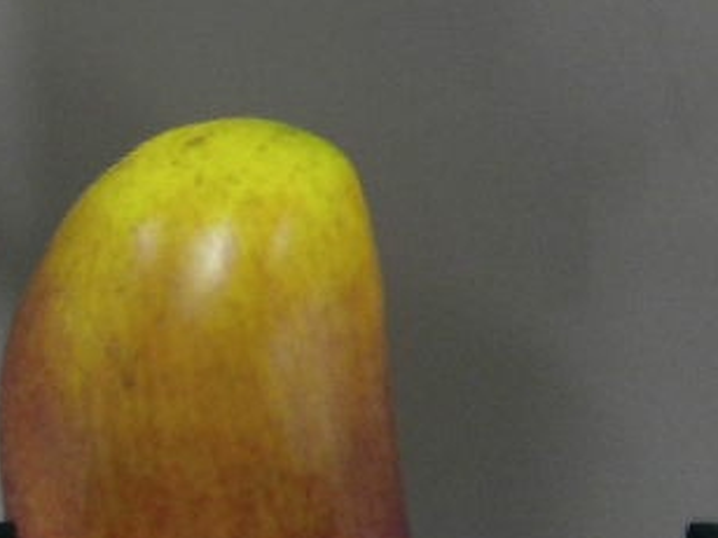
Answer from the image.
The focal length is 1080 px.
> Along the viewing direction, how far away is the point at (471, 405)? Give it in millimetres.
202 mm
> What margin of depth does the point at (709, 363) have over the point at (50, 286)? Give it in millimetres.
54 mm
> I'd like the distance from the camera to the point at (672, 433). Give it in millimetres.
208 mm
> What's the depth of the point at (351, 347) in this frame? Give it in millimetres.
154 mm
